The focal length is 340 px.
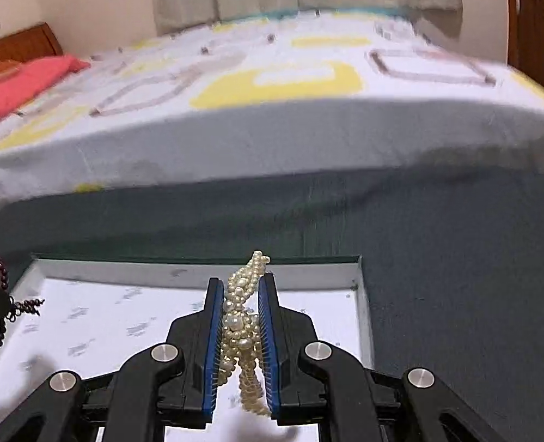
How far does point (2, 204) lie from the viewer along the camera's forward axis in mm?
552

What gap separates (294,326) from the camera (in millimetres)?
89

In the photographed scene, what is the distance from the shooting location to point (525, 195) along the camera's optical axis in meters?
0.330

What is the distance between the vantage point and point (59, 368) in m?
0.219

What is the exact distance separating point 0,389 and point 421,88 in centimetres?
59.2

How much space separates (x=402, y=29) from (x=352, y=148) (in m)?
1.021

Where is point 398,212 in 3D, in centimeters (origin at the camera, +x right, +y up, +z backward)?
(13.6, 0.8, -34.0)

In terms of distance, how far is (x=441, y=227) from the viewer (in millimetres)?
310

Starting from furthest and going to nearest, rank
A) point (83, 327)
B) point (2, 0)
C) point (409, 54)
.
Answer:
point (2, 0) → point (409, 54) → point (83, 327)

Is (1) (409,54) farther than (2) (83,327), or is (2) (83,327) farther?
(1) (409,54)

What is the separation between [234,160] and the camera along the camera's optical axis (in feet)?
1.459

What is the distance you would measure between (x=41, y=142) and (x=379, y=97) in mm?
588

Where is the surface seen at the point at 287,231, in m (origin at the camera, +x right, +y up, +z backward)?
(0.016, -0.011, -0.344)

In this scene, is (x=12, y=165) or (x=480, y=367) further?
(x=12, y=165)

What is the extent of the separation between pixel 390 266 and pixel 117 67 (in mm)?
1171

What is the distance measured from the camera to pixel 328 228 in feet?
1.104

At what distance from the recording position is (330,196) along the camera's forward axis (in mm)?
379

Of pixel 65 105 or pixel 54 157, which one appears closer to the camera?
pixel 54 157

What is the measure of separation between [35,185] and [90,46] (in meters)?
1.719

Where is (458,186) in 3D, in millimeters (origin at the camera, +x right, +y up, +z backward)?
(229, 39, -363)

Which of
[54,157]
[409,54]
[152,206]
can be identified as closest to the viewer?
[152,206]

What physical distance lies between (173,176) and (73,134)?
0.224m

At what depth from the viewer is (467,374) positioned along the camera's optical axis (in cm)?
18.6
